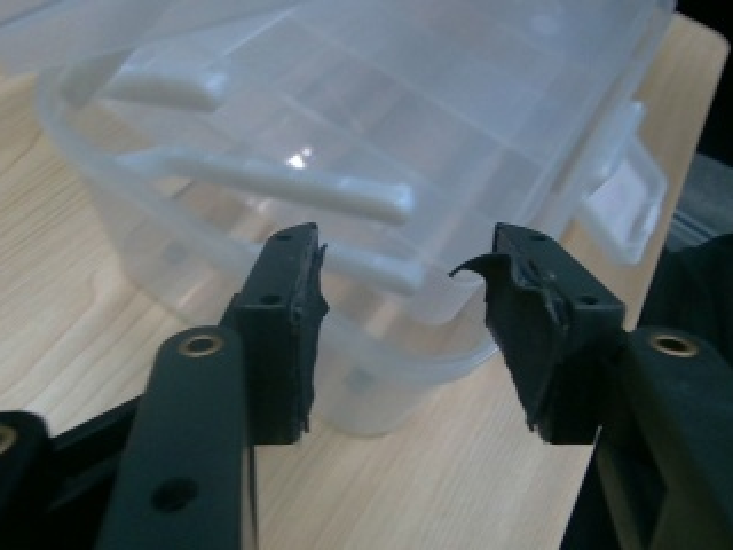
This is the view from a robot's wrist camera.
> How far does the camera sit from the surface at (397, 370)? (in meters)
about 0.155 m
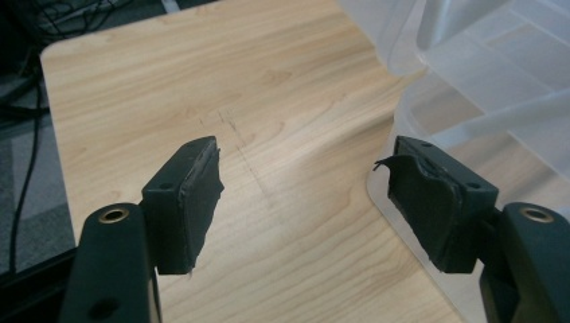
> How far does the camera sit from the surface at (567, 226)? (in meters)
about 0.065 m
